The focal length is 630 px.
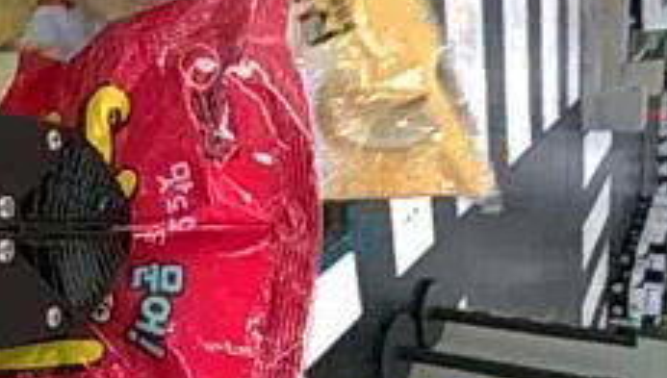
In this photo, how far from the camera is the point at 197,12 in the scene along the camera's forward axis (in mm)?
237

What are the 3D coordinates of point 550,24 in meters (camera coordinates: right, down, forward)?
(1.584, -1.203, 4.679)

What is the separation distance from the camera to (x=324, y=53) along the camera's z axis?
24.5cm

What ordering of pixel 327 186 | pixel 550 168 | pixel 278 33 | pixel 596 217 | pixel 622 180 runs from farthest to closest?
pixel 622 180, pixel 596 217, pixel 550 168, pixel 327 186, pixel 278 33

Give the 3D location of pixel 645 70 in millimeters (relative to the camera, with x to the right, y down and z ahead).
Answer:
(3503, -1327, 7146)

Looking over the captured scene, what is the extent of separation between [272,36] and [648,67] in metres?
7.892

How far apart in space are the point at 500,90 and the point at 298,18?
144.40 inches

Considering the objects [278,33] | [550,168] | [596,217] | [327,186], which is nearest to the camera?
[278,33]

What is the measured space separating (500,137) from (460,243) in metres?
0.864

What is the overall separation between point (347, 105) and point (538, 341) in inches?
114.12

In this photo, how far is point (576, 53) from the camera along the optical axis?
220.50 inches

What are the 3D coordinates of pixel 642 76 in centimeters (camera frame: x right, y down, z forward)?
(348.0, -126.5, 716.1)

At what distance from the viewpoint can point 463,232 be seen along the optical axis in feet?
10.847

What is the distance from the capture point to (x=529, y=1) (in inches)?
164.15

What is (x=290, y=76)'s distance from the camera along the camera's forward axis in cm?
24.3

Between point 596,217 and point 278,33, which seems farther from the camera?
point 596,217

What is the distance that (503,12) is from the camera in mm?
3682

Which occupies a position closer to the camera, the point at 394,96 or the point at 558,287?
the point at 394,96

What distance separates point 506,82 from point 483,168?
3.725 m

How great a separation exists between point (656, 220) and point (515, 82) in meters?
7.949

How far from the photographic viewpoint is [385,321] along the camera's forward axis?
8.273ft

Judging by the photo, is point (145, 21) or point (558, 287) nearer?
point (145, 21)

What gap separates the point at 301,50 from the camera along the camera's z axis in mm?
245
